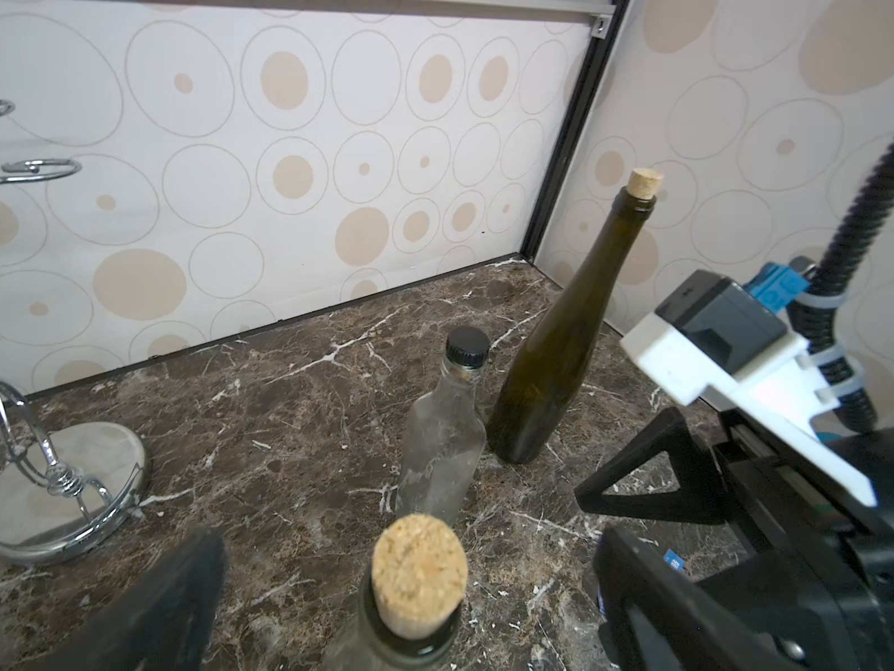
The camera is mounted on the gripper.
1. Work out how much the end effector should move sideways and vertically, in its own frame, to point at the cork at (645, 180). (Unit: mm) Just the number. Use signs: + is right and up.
(176, 57)
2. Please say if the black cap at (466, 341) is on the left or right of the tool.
right
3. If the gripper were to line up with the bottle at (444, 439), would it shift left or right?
right
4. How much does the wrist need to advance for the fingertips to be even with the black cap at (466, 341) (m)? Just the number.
0.154
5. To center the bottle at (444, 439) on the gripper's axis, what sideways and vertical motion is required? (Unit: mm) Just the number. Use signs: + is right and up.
(27, -107)
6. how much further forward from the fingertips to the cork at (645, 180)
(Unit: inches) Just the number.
9.2
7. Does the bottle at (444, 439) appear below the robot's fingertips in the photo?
No.
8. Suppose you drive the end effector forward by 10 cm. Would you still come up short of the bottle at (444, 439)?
Yes.
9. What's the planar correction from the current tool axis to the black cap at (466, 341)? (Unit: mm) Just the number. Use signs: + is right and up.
(38, -27)
